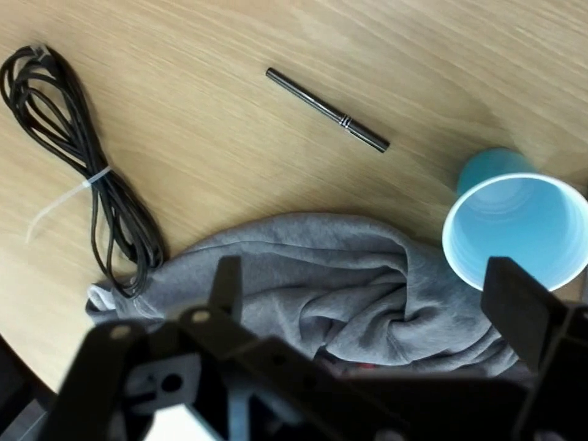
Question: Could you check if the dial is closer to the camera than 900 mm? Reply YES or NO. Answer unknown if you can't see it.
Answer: unknown

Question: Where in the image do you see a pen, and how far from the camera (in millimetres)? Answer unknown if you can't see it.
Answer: (328,109), 426 mm

